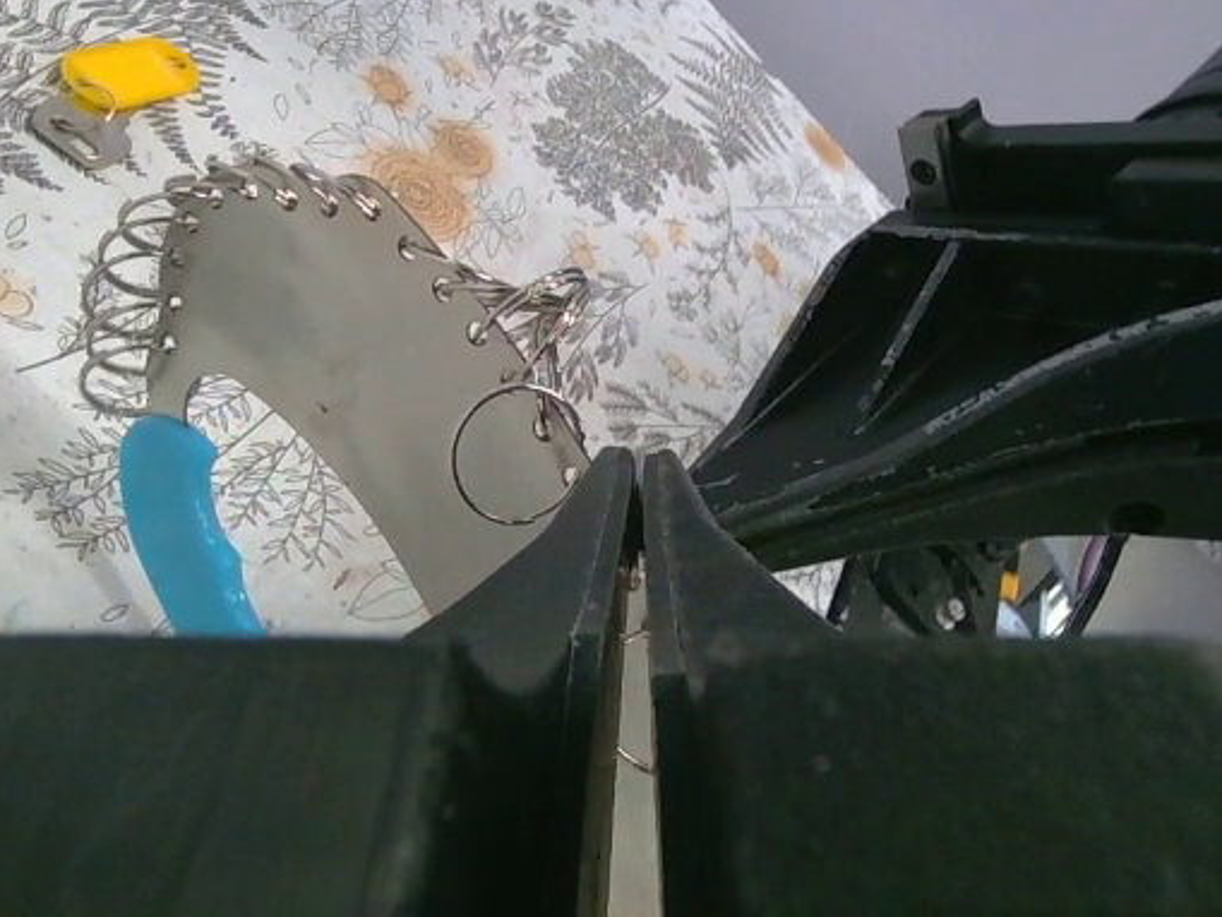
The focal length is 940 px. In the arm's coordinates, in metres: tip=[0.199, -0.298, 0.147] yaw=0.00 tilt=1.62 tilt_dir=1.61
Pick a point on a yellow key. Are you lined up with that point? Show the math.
Yellow key: at (126, 75)
Going straight down, the gripper lands at: (286, 725)
Error right in the image ≈ -0.107 m
Error up in the image ≈ 0.172 m
Image right, in the arm's axes = (cos(yaw), sin(yaw)) = (cos(0.00), sin(0.00)) = (1.000, 0.000)
Image up, in the arm's axes = (-sin(yaw), cos(yaw)) = (0.000, 1.000)
Move = error right * image right + error up * image up = -0.107 * (1.000, 0.000) + 0.172 * (0.000, 1.000) = (-0.107, 0.172) m
Goal = tip + move = (0.199, -0.298) + (-0.107, 0.172) = (0.092, -0.126) m
Distance to move = sqrt((-0.107)^2 + 0.172^2) = 0.203 m
Lined up (within 0.02 m)? 0.203 >= 0.02, so no
